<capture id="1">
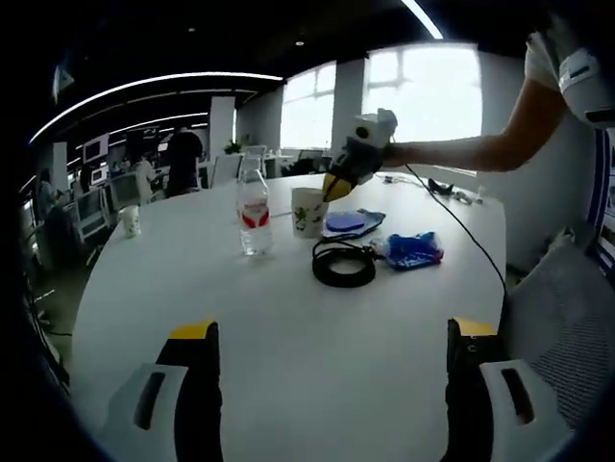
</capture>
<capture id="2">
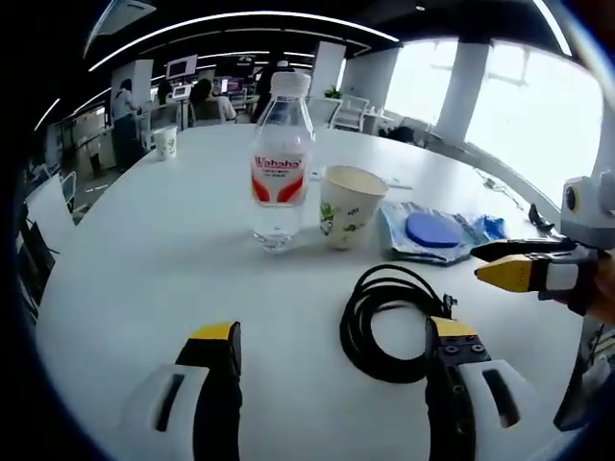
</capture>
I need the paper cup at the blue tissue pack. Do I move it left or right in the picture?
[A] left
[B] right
B
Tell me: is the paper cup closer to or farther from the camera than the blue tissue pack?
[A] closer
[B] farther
A
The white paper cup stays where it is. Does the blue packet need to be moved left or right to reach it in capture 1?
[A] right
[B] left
B
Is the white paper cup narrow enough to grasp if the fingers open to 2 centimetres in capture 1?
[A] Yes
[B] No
B
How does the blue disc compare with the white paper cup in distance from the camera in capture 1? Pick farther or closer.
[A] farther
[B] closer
A
